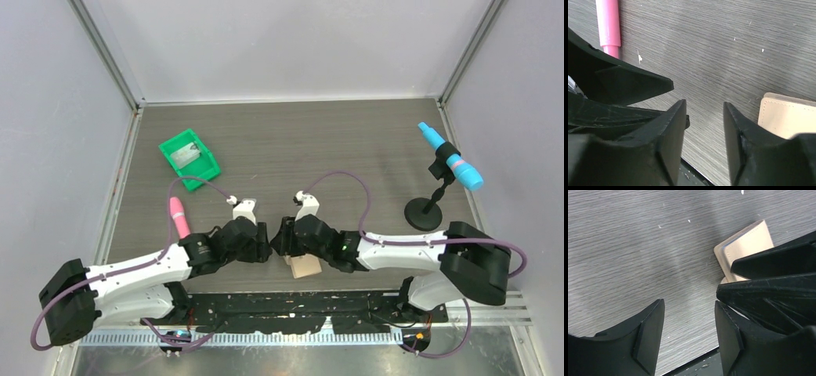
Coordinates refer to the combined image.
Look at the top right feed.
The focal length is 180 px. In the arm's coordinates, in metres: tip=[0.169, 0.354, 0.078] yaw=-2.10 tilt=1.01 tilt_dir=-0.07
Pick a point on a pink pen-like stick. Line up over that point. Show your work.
Pink pen-like stick: pixel (606, 17)
Spot straight below the gripper: (738, 100)
Error right in the picture ≈ -0.214 m
Error up in the picture ≈ 0.125 m
Picture right, in the arm's axes = (cos(yaw), sin(yaw)) = (cos(-2.10), sin(-2.10)) = (-0.505, -0.863)
Picture up, in the arm's axes = (-sin(yaw), cos(yaw)) = (0.863, -0.505)
Move = error right * picture right + error up * picture up = -0.214 * (-0.505, -0.863) + 0.125 * (0.863, -0.505) = (0.216, 0.122) m
New position = tip + move = (0.169, 0.354) + (0.216, 0.122) = (0.385, 0.476) m
Distance to move = sqrt(0.216^2 + 0.122^2) = 0.248 m
Lined up before moving (within 0.02 m)? 0.248 >= 0.02, so no
